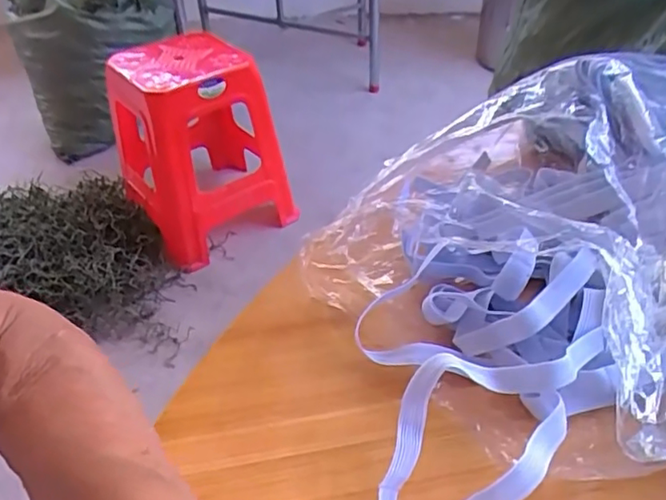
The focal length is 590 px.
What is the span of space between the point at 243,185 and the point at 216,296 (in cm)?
33.2

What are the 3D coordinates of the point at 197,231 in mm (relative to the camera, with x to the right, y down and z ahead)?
(-344, -46, 1509)

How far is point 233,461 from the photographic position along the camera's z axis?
0.283 metres

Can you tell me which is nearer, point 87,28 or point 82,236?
point 82,236

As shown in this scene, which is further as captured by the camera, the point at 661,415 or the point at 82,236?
the point at 82,236

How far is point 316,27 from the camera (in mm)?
2230

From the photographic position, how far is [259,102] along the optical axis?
1.589m

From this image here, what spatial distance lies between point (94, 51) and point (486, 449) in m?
1.898

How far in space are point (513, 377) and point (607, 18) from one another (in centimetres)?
47.9

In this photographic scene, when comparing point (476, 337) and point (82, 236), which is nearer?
point (476, 337)

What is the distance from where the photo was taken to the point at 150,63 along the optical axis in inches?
59.24

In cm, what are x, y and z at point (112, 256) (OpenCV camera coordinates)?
(-55.6, 1.5, 150.1)

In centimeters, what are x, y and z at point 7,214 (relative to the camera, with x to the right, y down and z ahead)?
(-82.2, -9.0, 150.2)

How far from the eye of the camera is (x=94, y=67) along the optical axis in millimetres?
1849

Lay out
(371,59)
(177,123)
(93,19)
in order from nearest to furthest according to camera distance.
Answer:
(177,123) < (93,19) < (371,59)

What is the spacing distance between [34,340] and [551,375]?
23.3 cm

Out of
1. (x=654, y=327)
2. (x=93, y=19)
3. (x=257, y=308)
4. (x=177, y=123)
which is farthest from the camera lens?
(x=93, y=19)

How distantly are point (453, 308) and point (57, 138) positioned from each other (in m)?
1.968

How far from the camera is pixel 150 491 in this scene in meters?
0.201

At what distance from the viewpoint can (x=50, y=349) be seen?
0.880 feet

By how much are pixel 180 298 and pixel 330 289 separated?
1186mm

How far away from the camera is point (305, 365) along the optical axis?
1.070 feet

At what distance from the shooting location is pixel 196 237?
1.514m
